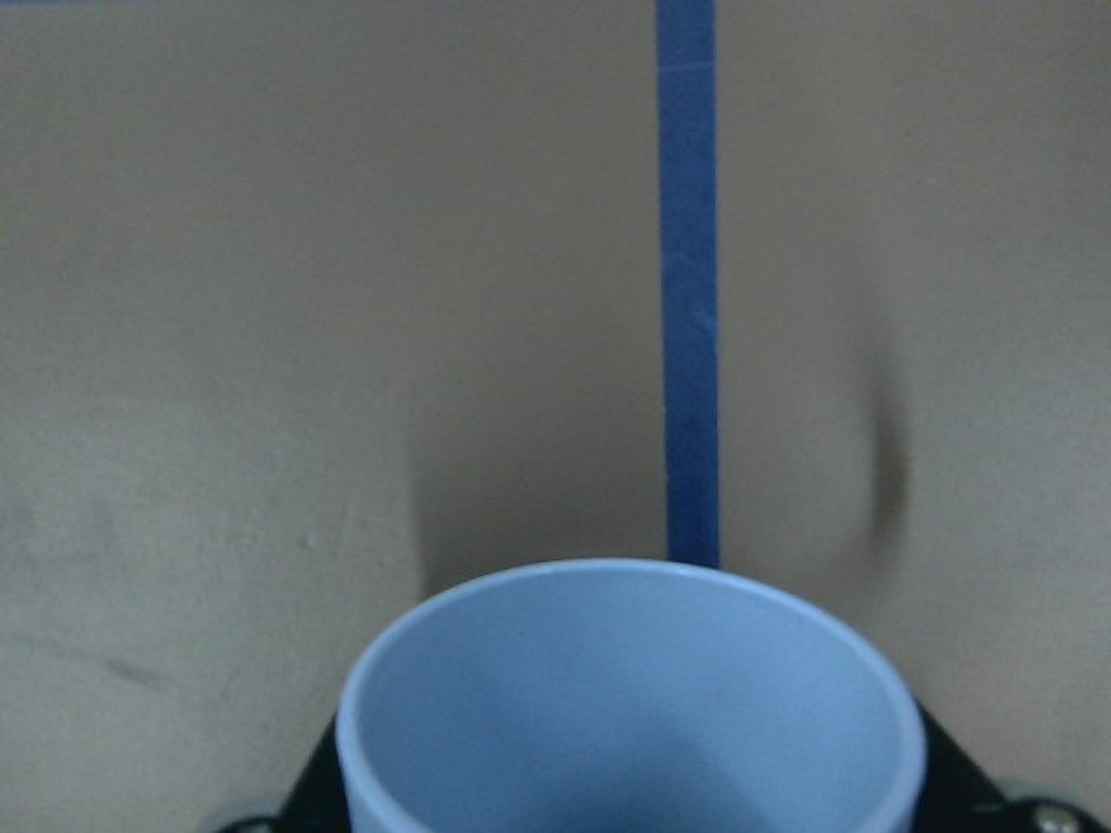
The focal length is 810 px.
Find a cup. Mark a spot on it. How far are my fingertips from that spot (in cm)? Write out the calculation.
Where the fingertips would meet: pixel (619, 709), depth: about 16.0 cm
Cup: pixel (592, 695), depth: about 14.8 cm
Forward = object depth - fingertip depth = 14.8 - 16.0 = -1.2 cm
Right of the fingertips: about -0.6 cm
Down from the fingertips: about -0.7 cm
Distance = sqrt(forward^2 + right^2 + down^2) = sqrt((-1.2)^2 + (-0.6)^2 + (-0.7)^2) = 1.5 cm
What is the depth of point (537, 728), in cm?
14.7
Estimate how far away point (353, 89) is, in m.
0.137
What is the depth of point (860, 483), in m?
0.153
